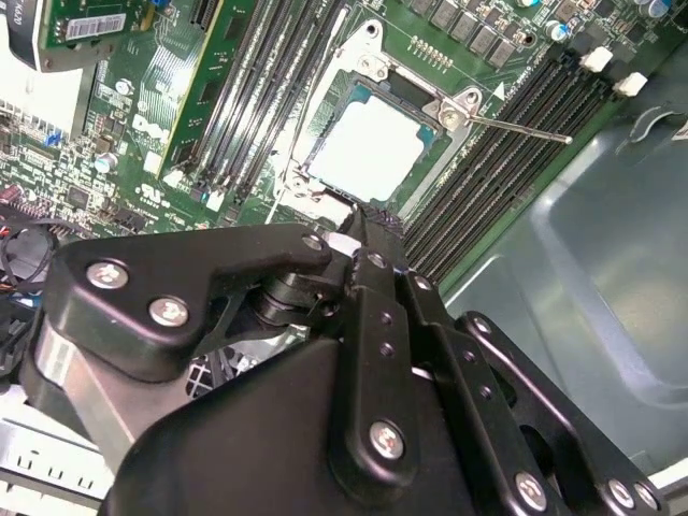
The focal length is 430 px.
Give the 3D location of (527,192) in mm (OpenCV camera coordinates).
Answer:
(99, -34, 226)

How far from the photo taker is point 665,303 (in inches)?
5.58

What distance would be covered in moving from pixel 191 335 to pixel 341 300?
0.043 metres

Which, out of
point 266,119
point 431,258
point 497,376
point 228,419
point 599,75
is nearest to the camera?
point 228,419

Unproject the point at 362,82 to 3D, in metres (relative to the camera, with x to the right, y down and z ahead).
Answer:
(0.010, -0.081, 0.197)

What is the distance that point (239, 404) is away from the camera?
0.063m

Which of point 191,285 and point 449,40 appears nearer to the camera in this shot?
point 191,285

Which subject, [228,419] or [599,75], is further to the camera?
[599,75]

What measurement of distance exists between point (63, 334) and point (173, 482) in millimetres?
31

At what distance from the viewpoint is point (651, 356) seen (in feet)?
0.450

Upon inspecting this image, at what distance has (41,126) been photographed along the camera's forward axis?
223mm

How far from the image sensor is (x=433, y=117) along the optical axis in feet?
0.675

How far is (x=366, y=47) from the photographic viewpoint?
191mm

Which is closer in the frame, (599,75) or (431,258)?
(599,75)

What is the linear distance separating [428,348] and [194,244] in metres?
0.057

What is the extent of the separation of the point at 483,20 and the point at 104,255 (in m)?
0.182

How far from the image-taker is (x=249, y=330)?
0.104m

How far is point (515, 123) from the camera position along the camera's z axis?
0.206 metres

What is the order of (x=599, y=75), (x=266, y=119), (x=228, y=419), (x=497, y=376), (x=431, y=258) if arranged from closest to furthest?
(x=228, y=419) < (x=497, y=376) < (x=599, y=75) < (x=266, y=119) < (x=431, y=258)

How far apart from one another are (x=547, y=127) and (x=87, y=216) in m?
0.261

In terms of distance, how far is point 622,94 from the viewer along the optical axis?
0.182 m

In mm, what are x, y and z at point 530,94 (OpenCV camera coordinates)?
(88, -76, 198)

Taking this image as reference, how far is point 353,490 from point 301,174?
18.5 centimetres
